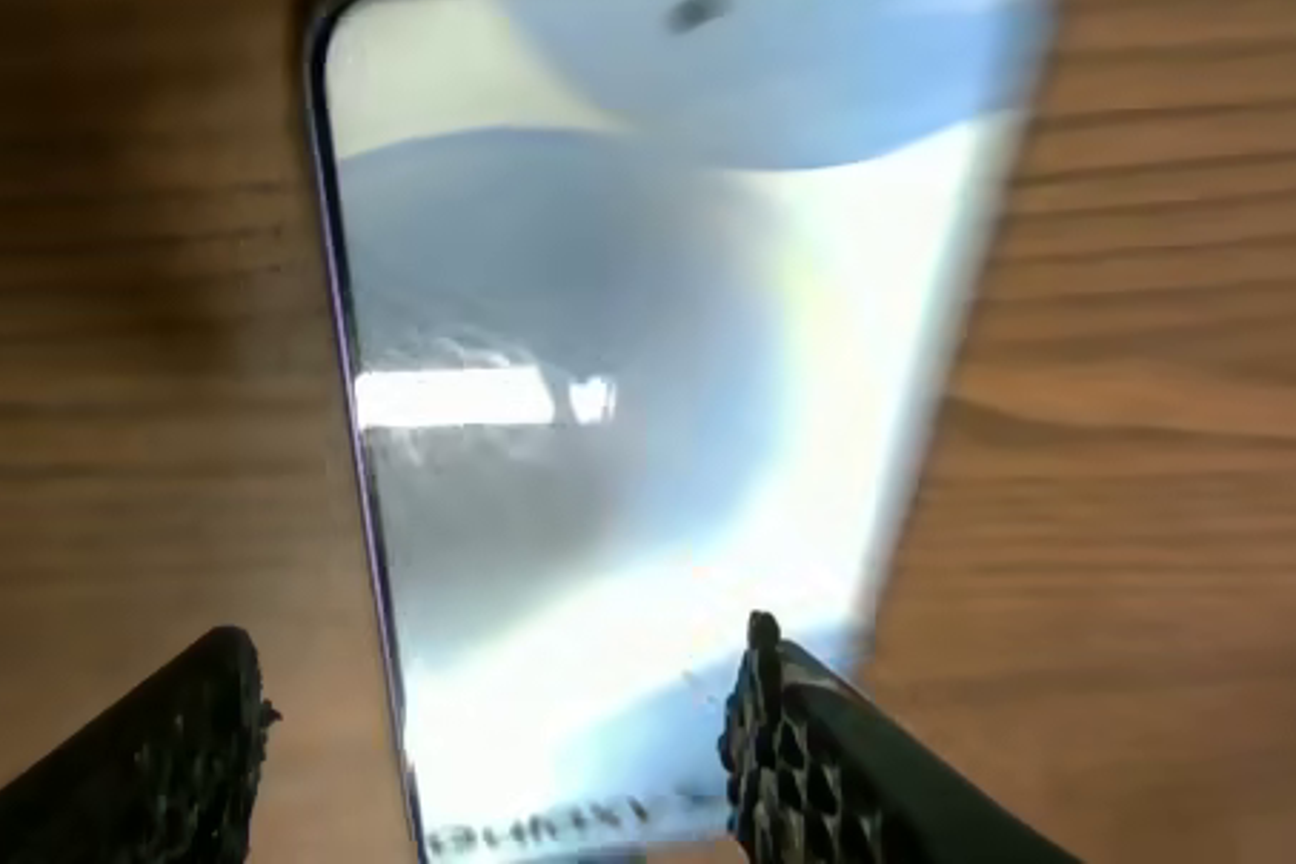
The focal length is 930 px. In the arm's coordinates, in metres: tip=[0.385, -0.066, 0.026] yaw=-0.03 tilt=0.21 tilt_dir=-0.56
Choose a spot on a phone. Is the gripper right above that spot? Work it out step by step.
Phone: pixel (665, 138)
Where the gripper would land: (463, 489)
Offset right in the image ≈ 0.022 m
Offset up in the image ≈ 0.047 m
Image right, in the arm's axes = (cos(yaw), sin(yaw)) = (cos(-0.03), sin(-0.03)) = (1.000, -0.030)
Image up, in the arm's axes = (-sin(yaw), cos(yaw)) = (0.030, 1.000)
Move = offset right × image right + offset up × image up = 0.022 × (1.000, -0.030) + 0.047 × (0.030, 1.000) = (0.023, 0.046) m
Target = tip + move = (0.385, -0.066) + (0.023, 0.046) = (0.408, -0.020) m
Length of the move = √(0.023² + 0.046²) = 0.051 m
Lined up (within 0.02 m)? 0.051 ≥ 0.02, so no
